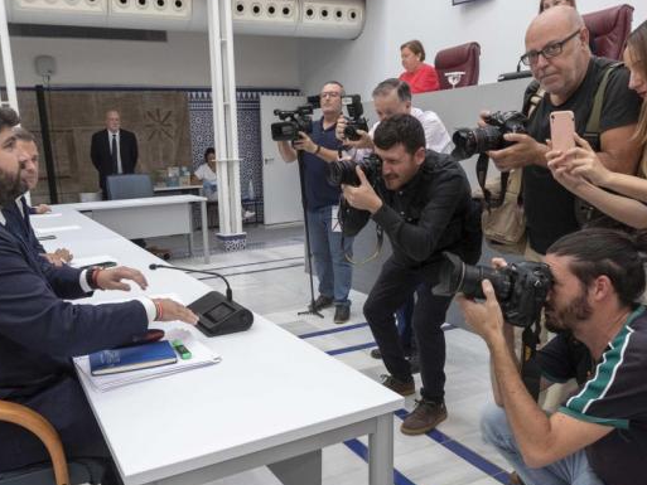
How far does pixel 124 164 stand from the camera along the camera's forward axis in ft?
22.2

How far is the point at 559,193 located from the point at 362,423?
3.85ft

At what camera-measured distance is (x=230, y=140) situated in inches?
253

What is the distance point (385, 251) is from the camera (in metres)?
4.16

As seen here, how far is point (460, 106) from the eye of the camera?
139 inches

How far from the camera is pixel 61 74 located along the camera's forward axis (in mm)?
7276

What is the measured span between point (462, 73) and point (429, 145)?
1916mm

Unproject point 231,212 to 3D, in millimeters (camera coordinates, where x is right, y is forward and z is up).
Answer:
(-1048, 6558, 330)

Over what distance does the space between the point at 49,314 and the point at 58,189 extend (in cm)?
662

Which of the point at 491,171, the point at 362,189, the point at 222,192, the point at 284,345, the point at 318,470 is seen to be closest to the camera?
the point at 318,470

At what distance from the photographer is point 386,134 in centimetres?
239

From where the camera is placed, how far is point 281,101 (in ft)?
29.0

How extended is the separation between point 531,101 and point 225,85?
4.81 meters

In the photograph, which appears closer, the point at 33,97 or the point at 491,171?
the point at 491,171

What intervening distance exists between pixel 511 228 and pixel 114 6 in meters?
5.18

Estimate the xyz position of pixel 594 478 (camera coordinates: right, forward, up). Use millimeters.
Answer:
(635, 1438, -561)

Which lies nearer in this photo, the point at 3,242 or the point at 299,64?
the point at 3,242

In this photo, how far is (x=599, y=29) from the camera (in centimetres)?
422

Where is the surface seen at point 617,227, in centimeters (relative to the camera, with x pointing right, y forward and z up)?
(85, 183, 4)

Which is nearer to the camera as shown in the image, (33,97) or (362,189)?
(362,189)

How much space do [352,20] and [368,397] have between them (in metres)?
6.78

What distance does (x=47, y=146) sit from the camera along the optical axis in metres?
7.02

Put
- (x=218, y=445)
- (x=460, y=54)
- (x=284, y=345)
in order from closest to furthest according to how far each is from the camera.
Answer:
(x=218, y=445)
(x=284, y=345)
(x=460, y=54)
